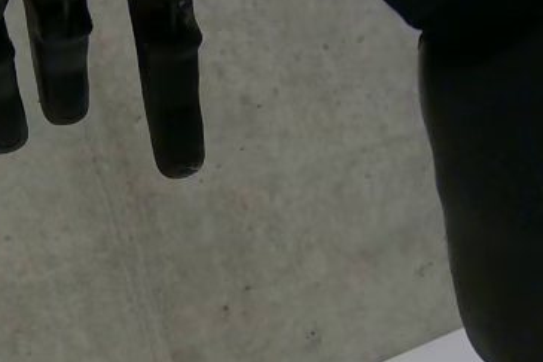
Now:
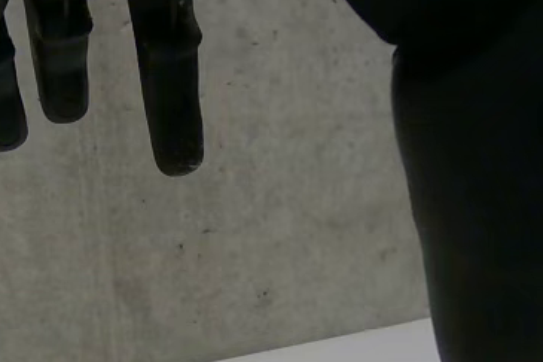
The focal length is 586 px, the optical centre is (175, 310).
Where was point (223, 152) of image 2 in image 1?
[249, 212]
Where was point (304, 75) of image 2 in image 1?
[310, 123]
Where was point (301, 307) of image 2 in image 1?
[350, 338]
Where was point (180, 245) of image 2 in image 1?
[225, 306]
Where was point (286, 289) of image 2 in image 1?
[332, 325]
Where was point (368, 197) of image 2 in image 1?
[395, 220]
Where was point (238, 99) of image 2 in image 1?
[253, 161]
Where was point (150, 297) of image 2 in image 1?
[207, 360]
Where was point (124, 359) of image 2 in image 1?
out of view
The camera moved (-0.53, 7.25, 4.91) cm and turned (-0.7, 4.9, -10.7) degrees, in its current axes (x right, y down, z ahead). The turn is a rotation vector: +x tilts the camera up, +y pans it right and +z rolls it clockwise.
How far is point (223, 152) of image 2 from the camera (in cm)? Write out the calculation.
In image 1: (249, 212)
Lens distortion: small
Corrected for the turn = (249, 212) rotated by (0.7, -4.9, 10.7) degrees = (216, 216)
Disparity in y = 216 − 152 = 64 px
Pixels from centre = 216 − 310 = -94 px
Depth = (focal length × move down − pixels from centre × move ahead) / disparity = (586 × 7.25 − (-94) × 4.91) / 64 = (4248.5 − (-461.54)) / 64 = 4710.04 / 64 = 73.6 cm
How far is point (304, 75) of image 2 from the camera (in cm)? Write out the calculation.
In image 1: (310, 123)
Lens distortion: small
Corrected for the turn = (310, 123) rotated by (0.7, -4.9, 10.7) degrees = (291, 142)
Disparity in y = 142 − 75 = 67 px
Pixels from centre = 142 − 310 = -168 px
Depth = (focal length × move down − pixels from centre × move ahead) / disparity = (586 × 7.25 − (-168) × 4.91) / 67 = (4248.5 − (-824.88)) / 67 = 5073.38 / 67 = 75.7 cm
